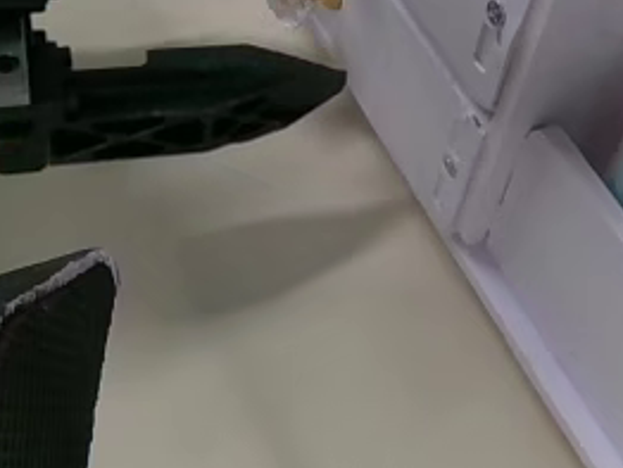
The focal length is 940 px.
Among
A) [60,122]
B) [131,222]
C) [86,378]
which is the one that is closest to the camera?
[86,378]

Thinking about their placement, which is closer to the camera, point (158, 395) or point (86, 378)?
point (86, 378)

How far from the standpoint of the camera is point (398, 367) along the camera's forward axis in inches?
9.48

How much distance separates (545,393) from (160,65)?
0.123m

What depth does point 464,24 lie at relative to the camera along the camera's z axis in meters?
0.201

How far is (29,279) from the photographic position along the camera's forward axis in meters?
0.085

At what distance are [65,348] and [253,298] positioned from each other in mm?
162

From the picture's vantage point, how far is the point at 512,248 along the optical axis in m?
0.231

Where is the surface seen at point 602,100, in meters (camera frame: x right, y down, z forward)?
(0.066, -0.030, 0.209)

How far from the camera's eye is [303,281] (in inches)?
9.87

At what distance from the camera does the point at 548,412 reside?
0.777 feet

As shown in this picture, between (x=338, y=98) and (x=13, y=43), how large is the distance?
4.24 inches

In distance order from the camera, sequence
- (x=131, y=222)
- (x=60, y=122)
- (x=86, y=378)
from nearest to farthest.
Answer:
1. (x=86, y=378)
2. (x=60, y=122)
3. (x=131, y=222)

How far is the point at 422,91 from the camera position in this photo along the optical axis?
0.231 meters

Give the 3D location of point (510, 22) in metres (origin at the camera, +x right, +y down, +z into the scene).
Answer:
(0.040, -0.042, 0.185)

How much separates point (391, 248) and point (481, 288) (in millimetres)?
29

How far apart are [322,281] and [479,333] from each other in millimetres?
44

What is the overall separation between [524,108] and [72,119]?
0.102 m

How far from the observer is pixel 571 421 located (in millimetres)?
225

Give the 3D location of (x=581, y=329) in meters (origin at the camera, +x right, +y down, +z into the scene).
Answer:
(0.062, 0.022, 0.214)

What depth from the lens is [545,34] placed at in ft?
0.596
